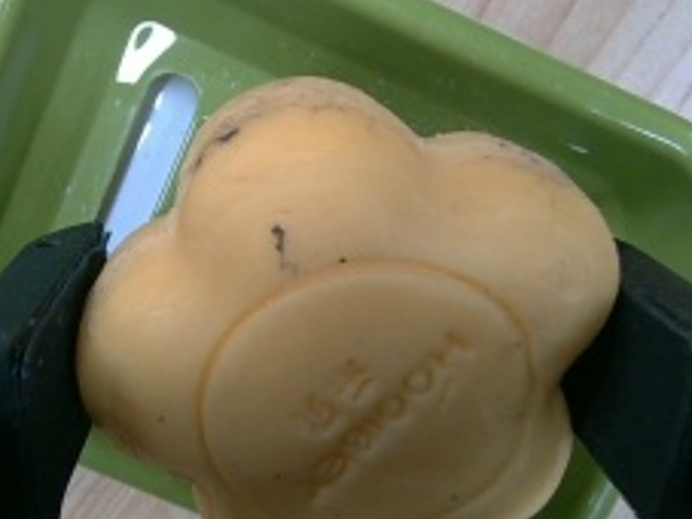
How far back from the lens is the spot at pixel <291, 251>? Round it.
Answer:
0.06 m or so.
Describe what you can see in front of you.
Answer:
A flower-shaped, yellow-orange object with a round stamped area and a few dark marks is held between two black gripper fingers. Behind it is a glossy green tray with a slot in it. The tray rests on a light surface with a wood-grain look.
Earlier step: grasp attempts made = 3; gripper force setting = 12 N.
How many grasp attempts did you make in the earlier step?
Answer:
I made 3 grasp attempts.
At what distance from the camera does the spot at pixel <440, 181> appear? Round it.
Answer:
It's roughly 0.07 m from the lens.
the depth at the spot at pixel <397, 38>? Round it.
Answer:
It's roughly 0.10 m from the lens.
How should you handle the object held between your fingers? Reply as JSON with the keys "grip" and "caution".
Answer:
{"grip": "firm but gentle, with a finger on each side", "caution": "its smooth, rounded surface may slip, so avoid sudden movements"}
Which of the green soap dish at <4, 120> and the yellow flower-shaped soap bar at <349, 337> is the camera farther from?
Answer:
It's the green soap dish.
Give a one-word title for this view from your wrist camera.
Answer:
Grasping
